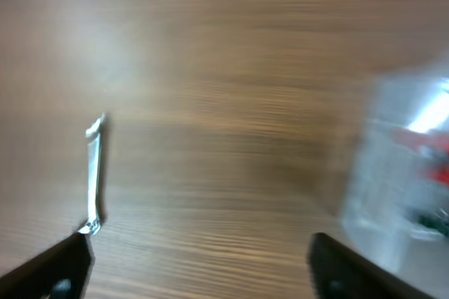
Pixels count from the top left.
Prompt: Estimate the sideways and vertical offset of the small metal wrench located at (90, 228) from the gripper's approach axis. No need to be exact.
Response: left: 5 inches, then down: 6 inches

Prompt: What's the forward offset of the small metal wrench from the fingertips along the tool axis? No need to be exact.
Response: around 7 inches

